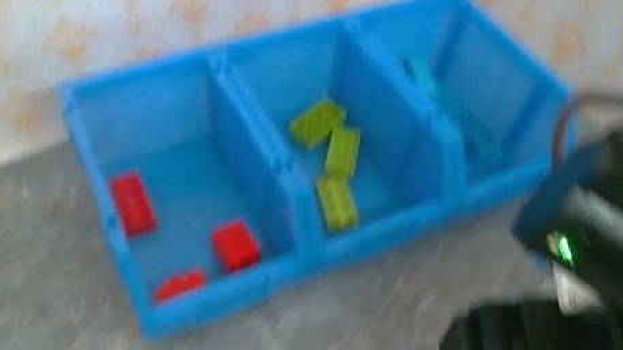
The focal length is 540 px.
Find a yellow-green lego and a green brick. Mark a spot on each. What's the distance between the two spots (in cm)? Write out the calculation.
Yellow-green lego: pixel (312, 126), depth ≈ 60.4 cm
Green brick: pixel (333, 190), depth ≈ 56.4 cm
Difference across the image ≈ 7.7 cm
Depth difference = 60.4 − 56.4 = 4.0 cm
Total distance = √(difference across the image² + depth difference²) = √(7.7² + 4.0²) = 8.7 cm
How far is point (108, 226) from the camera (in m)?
0.412
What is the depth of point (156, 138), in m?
0.573
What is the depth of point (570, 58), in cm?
72.1
